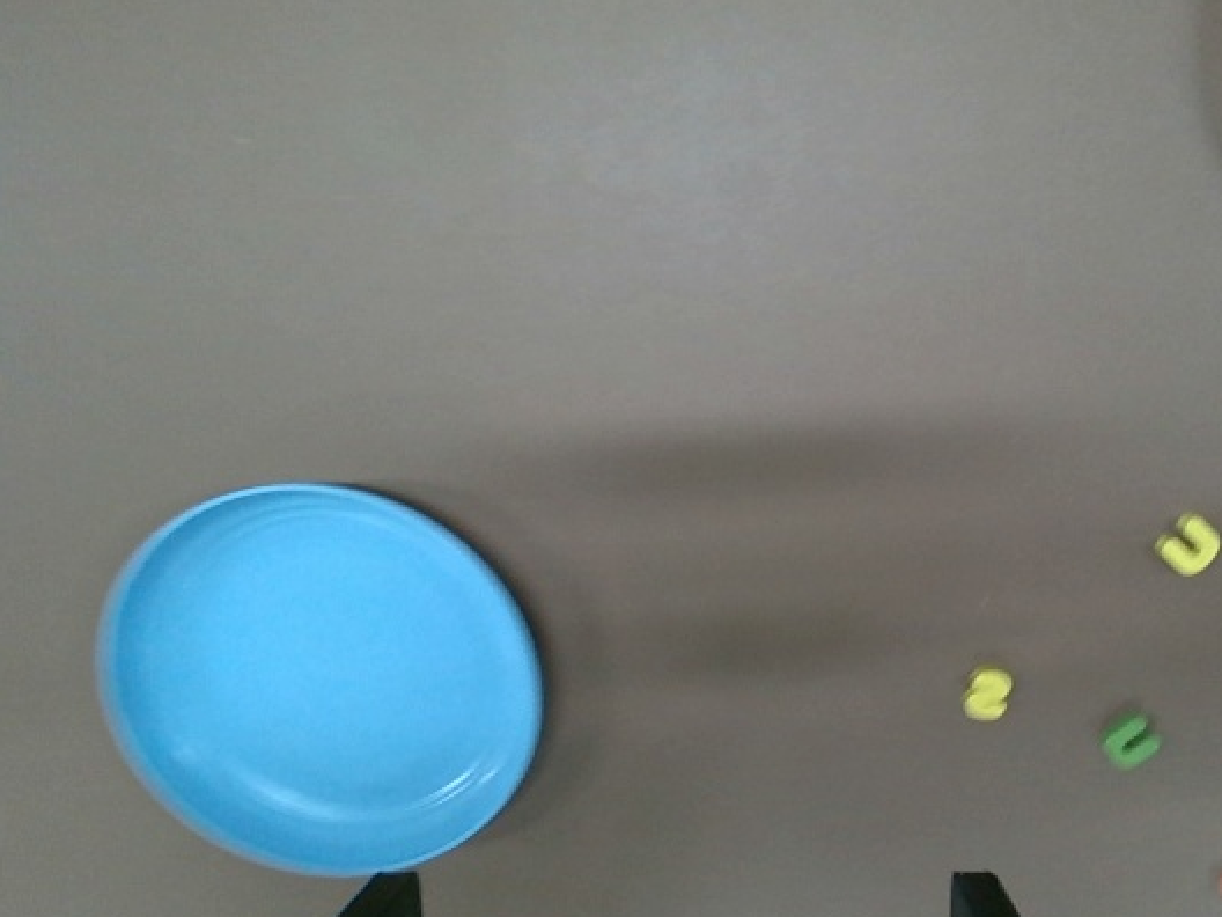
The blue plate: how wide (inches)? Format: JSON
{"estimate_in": 7.9}
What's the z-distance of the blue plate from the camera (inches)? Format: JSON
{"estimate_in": 16.9}
